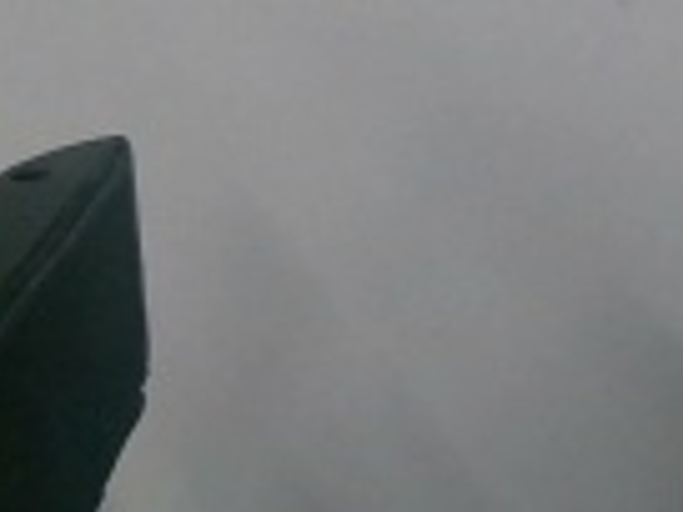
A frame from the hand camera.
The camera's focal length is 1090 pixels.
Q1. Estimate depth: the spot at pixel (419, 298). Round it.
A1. About 5in.

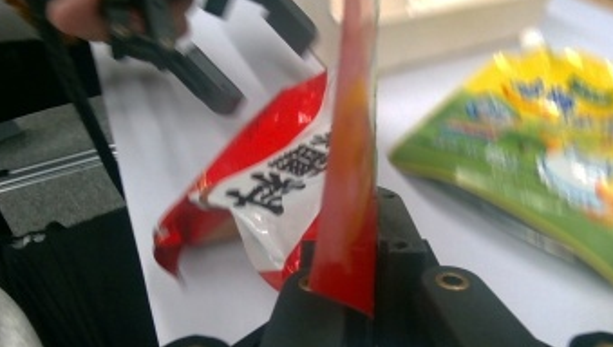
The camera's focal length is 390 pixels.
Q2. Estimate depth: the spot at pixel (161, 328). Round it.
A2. About 7in.

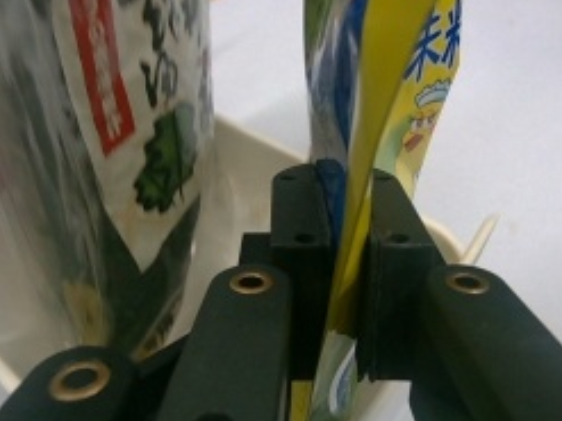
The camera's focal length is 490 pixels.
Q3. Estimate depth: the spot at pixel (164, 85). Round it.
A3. About 6in.

